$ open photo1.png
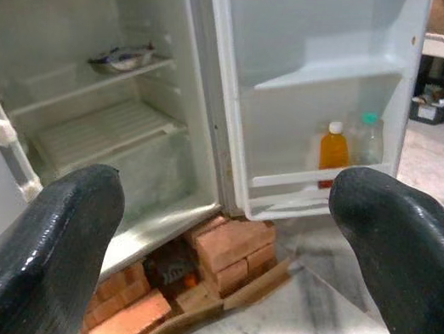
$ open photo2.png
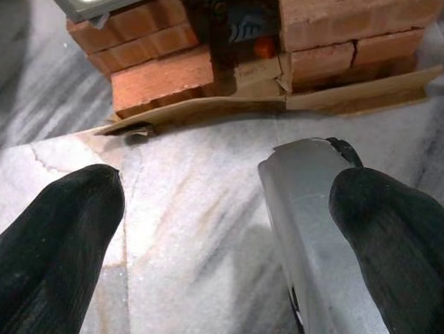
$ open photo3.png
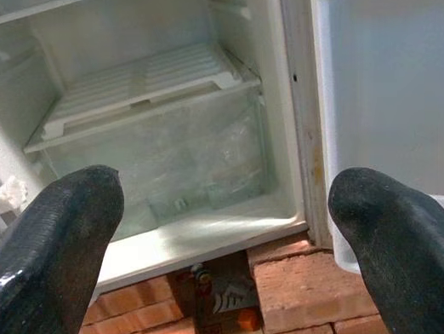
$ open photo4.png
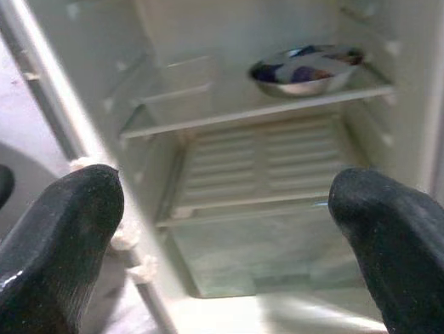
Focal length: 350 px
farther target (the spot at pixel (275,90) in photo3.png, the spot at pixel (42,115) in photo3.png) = the spot at pixel (42,115) in photo3.png
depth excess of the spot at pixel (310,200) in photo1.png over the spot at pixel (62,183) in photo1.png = 0.769 m
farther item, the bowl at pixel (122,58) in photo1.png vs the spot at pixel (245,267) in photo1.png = the spot at pixel (245,267) in photo1.png
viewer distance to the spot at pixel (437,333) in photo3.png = 0.066 m
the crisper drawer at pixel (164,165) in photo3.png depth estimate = 0.577 m
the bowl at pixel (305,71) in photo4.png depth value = 0.468 m
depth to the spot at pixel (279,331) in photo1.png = 0.904 m
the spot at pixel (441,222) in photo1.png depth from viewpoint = 0.069 m
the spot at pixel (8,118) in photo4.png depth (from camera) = 0.928 m
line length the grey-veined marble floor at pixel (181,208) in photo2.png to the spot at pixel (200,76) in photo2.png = 0.233 m
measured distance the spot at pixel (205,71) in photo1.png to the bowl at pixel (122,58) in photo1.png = 0.189 m
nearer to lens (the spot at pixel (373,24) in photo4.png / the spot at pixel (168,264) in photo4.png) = the spot at pixel (373,24) in photo4.png
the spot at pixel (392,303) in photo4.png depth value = 0.078 m
